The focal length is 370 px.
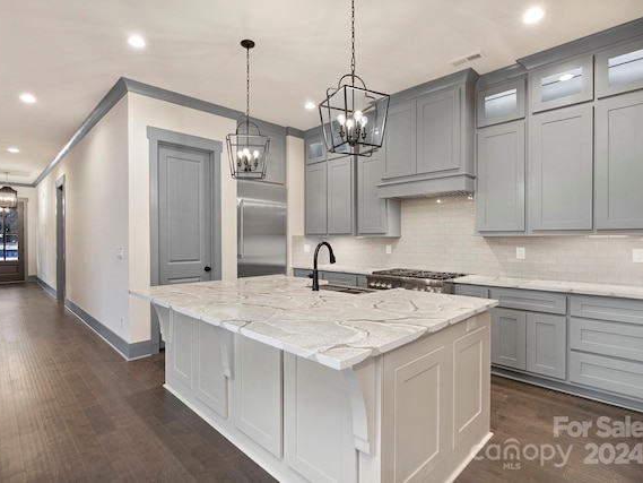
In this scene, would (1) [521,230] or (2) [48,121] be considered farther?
(2) [48,121]

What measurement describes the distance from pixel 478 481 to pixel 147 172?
3816 mm

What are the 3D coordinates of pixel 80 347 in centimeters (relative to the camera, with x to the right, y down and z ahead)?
(-278, 123, 412)

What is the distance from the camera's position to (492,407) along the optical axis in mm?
2743

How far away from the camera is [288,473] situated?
1.88 m

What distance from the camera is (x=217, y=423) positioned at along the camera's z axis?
2.40m

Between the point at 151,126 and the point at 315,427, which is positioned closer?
the point at 315,427

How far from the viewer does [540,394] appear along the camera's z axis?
119 inches

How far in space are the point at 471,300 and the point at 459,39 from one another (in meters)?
2.17

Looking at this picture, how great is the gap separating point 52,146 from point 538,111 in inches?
284

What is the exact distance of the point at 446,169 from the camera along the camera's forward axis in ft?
12.4

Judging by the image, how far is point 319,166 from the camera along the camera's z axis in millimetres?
5287

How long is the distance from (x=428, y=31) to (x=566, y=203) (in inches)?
72.2

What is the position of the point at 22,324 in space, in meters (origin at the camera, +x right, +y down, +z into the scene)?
(-4.44, 1.22, 5.25)

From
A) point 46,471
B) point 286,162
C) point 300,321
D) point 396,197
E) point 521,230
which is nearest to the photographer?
point 300,321

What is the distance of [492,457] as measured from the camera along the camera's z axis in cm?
212

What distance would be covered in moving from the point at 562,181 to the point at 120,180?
4.29m

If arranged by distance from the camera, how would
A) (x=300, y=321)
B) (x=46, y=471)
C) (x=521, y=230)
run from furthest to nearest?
(x=521, y=230) > (x=46, y=471) > (x=300, y=321)

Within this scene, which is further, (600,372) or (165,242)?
(165,242)

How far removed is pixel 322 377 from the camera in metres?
1.66

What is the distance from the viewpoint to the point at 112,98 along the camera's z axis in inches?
156

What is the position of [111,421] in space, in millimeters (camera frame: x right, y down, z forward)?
(-1472, 1256, 2504)

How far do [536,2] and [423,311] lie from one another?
2.32 m
